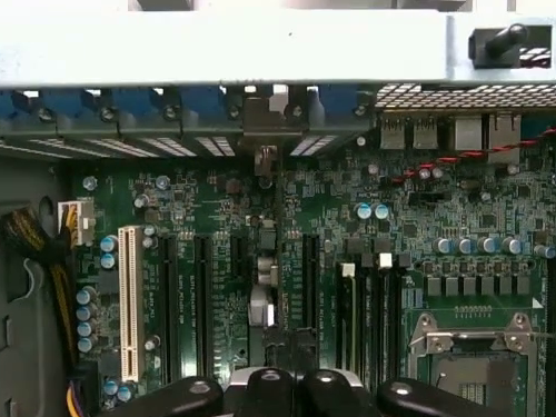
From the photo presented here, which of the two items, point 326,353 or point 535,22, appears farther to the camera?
point 326,353

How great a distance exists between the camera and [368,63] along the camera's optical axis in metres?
0.10

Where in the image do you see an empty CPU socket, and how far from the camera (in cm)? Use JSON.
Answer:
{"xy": [473, 348], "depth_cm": 25.9}

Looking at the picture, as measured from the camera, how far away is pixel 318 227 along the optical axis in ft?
0.83

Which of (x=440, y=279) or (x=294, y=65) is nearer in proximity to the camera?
(x=294, y=65)

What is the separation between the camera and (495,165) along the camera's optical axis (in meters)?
0.26

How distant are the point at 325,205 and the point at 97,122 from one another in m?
0.14

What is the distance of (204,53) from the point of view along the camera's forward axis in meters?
0.10

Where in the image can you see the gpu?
(261, 308)

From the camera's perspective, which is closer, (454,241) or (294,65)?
(294,65)

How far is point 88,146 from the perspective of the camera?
178mm

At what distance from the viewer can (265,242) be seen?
0.24m

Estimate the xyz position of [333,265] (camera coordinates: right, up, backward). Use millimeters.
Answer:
(32, -33, -255)

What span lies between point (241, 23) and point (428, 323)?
0.21 m

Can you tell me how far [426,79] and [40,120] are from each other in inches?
4.60

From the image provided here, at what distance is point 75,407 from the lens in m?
0.22

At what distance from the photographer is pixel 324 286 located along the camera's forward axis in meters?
0.26

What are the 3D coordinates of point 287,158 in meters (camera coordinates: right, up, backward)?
(0.005, 0.029, -0.254)

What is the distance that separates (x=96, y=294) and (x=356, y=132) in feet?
0.59
